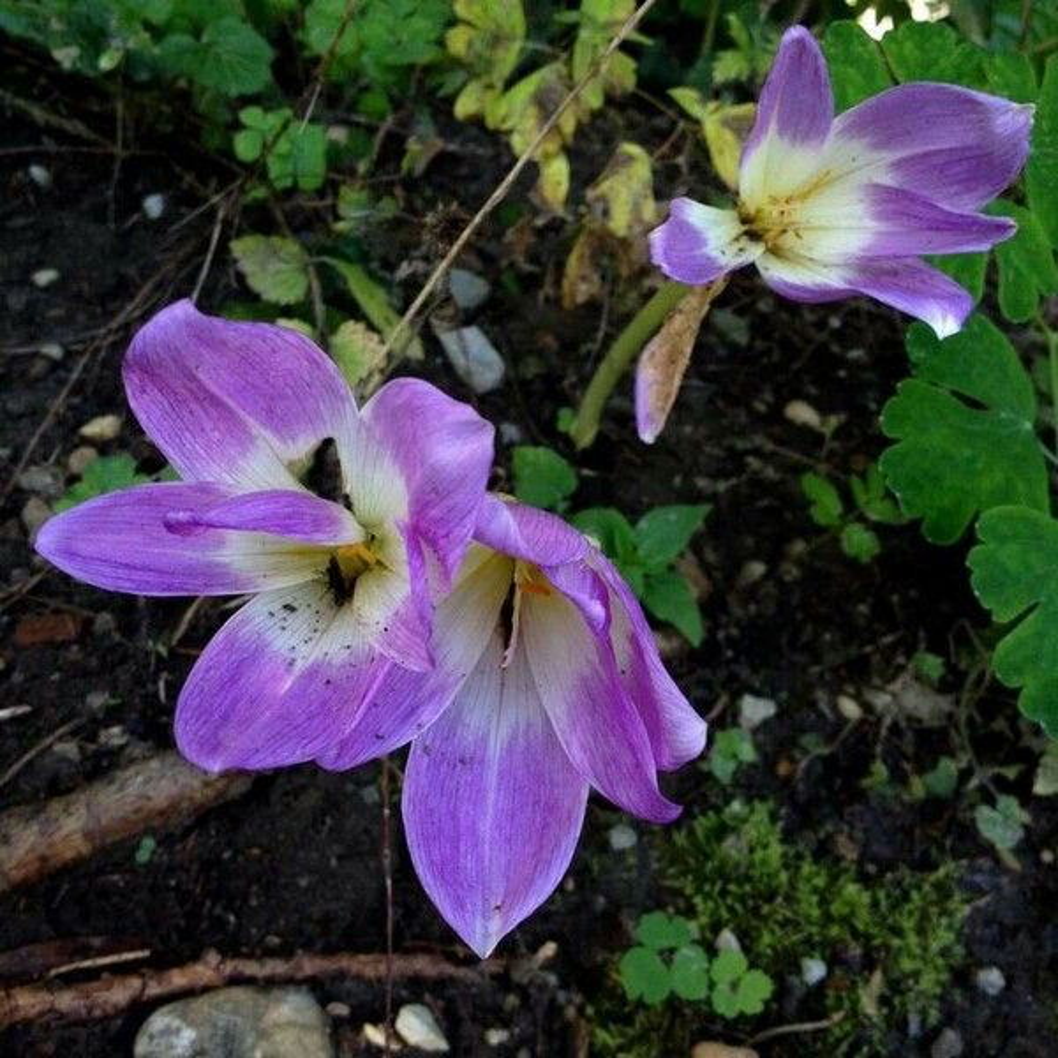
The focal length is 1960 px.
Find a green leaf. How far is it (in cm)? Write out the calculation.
Position in the image: (963, 431)
Opposite edges: (958, 538), (970, 318)
Size in pixels = √((970 - 958)² + (538 - 318)²) = 220 px
Actual size ≈ 6.6 cm
Depth = focal length × actual size / size in pixels = 1960 × 6.6 / 220 = 58.8 cm
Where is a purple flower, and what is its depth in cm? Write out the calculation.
Position in the image: (284, 531)
Opposite edges: (235, 323), (348, 757)
Size in pixels = √((348 - 235)² + (757 - 323)²) = 448 px
Actual size ≈ 10.3 cm
Depth = focal length × actual size / size in pixels = 1960 × 10.3 / 448 = 45.1 cm
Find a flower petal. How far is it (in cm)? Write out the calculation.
Position in the image: (491, 804)
Opposite edges: (484, 956), (498, 639)
Size in pixels = √((498 - 484)² + (956 - 639)²) = 317 px
Actual size ≈ 7.6 cm
Depth = focal length × actual size / size in pixels = 1960 × 7.6 / 317 = 47.0 cm
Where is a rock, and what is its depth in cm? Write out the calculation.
Position in the image: (473, 358)
Opposite edges: (436, 328), (498, 387)
Size in pixels = √((498 - 436)² + (387 - 328)²) = 86 px
Actual size ≈ 2.8 cm
Depth = focal length × actual size / size in pixels = 1960 × 2.8 / 86 = 63.8 cm
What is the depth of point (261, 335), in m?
0.445
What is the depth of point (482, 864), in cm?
46.7
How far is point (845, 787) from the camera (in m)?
0.615
